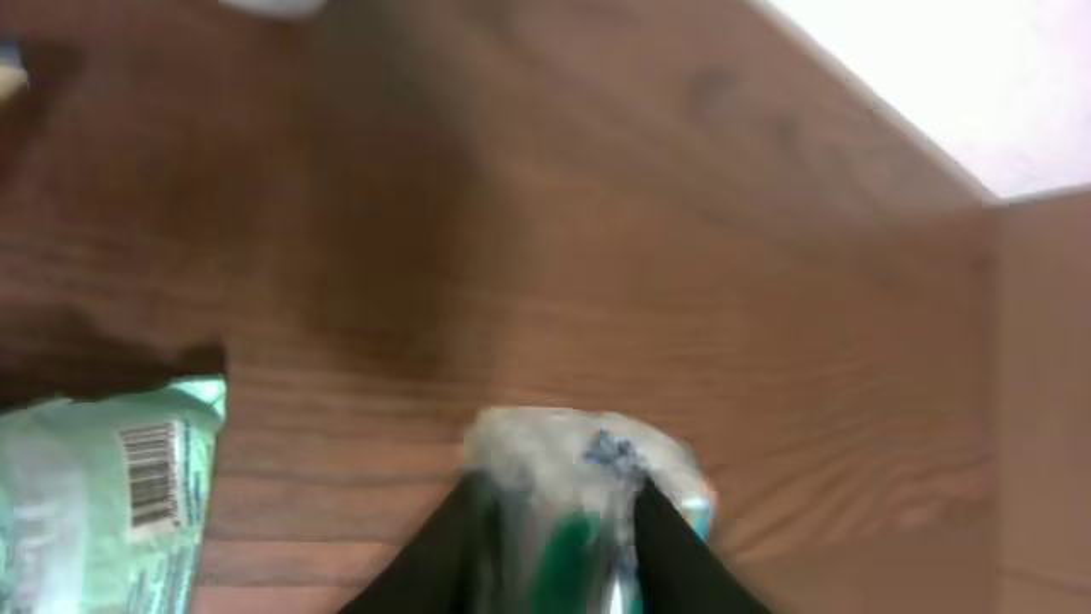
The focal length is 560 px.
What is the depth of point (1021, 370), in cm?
61.2
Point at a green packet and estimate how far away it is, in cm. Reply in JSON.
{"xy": [104, 459], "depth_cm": 12.3}
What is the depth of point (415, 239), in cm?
20.6
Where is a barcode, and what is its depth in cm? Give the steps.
Pixel: (149, 440)
Endpoints: (147, 426), (158, 533)
Apparent size = sqrt((158 - 147)**2 + (533 - 426)**2) = 108 px
True size ~ 2.6 cm
Distance from the camera = focal length * true size / apparent size = 560 * 2.6 / 108 = 13.5 cm
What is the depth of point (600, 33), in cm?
26.9
